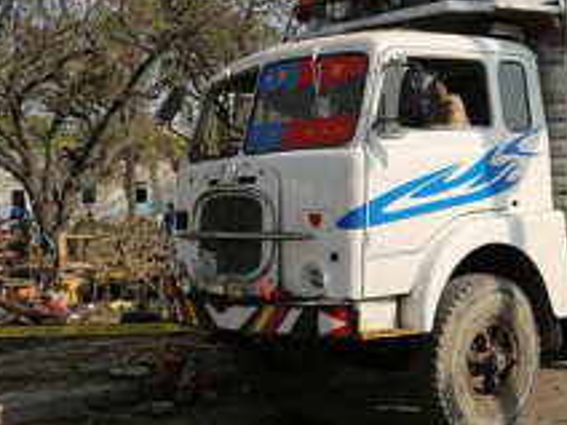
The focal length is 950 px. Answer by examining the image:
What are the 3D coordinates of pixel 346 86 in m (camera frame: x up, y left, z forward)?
(0.79, -0.40, 5.85)

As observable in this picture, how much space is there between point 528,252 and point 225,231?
1.99 m

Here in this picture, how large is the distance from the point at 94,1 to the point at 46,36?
1241 millimetres

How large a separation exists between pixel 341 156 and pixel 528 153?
159 centimetres

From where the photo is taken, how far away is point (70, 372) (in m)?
8.12

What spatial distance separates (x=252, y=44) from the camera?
21.1 meters

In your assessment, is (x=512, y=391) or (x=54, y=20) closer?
(x=512, y=391)

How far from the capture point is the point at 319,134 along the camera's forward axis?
229 inches

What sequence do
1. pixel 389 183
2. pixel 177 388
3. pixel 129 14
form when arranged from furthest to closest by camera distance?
pixel 129 14
pixel 177 388
pixel 389 183

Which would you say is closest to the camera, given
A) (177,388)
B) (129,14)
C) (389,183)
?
(389,183)

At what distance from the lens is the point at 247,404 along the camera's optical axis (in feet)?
23.9

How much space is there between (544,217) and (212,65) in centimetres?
1508

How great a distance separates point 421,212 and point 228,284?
1.27m

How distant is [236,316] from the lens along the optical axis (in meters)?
6.00

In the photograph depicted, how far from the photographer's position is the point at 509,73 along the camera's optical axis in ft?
21.0

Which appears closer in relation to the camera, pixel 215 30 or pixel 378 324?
pixel 378 324

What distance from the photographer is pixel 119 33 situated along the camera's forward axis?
19.6m

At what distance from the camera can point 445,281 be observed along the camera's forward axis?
19.0 ft

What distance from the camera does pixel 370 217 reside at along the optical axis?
5.49 meters

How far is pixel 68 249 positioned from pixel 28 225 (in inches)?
299

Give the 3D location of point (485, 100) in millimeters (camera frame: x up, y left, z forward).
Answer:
(757, -1359, 6241)

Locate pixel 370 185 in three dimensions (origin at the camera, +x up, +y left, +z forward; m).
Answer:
(0.16, -0.51, 5.49)
